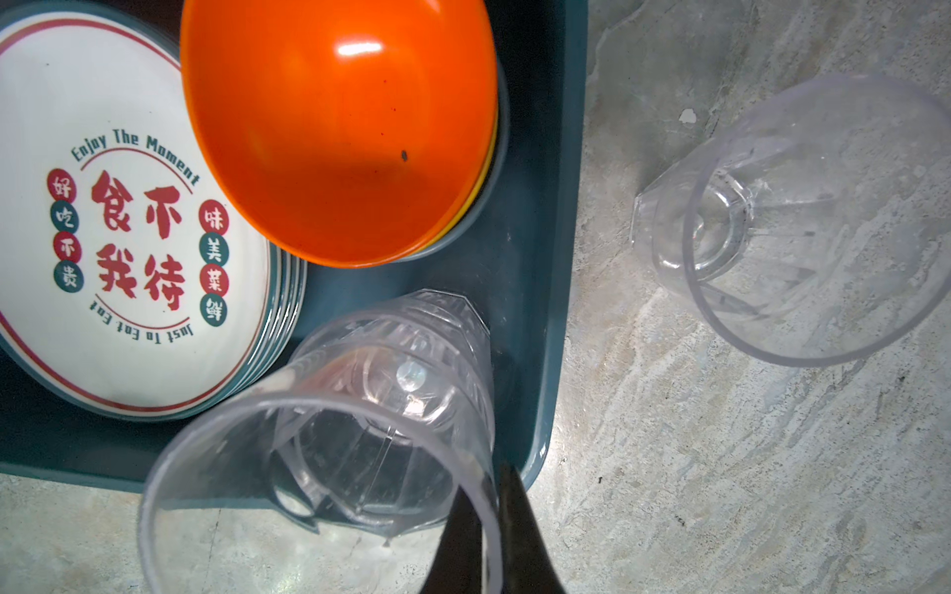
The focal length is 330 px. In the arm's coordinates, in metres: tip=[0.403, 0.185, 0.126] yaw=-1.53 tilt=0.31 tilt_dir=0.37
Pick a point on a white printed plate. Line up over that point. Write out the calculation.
White printed plate: at (140, 285)
Spot straight below the gripper: (504, 342)
Offset right in the picture ≈ -0.213 m
Offset up in the picture ≈ 0.035 m
Picture right, in the arm's axes = (cos(yaw), sin(yaw)) = (cos(-1.53), sin(-1.53)) = (0.041, -0.999)
Picture up, in the arm's axes = (-sin(yaw), cos(yaw)) = (0.999, 0.041)
Move = offset right * picture right + offset up * picture up = -0.213 * (0.041, -0.999) + 0.035 * (0.999, 0.041) = (0.026, 0.214) m
Goal = tip + move = (0.403, 0.185) + (0.026, 0.214) = (0.429, 0.399) m
Length of the move = sqrt(0.026^2 + 0.214^2) = 0.216 m
Lined up already (within 0.02 m)? 0.216 >= 0.02, so no
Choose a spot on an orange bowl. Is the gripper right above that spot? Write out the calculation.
Orange bowl: at (342, 100)
Spot straight below the gripper: (504, 342)
Offset right in the picture ≈ -0.067 m
Offset up in the picture ≈ 0.116 m
Picture right, in the arm's axes = (cos(yaw), sin(yaw)) = (cos(-1.53), sin(-1.53)) = (0.041, -0.999)
Picture up, in the arm's axes = (-sin(yaw), cos(yaw)) = (0.999, 0.041)
Move = offset right * picture right + offset up * picture up = -0.067 * (0.041, -0.999) + 0.116 * (0.999, 0.041) = (0.113, 0.072) m
Goal = tip + move = (0.403, 0.185) + (0.113, 0.072) = (0.516, 0.257) m
Length of the move = sqrt(0.113^2 + 0.072^2) = 0.134 m
Lined up (within 0.02 m)? 0.134 >= 0.02, so no
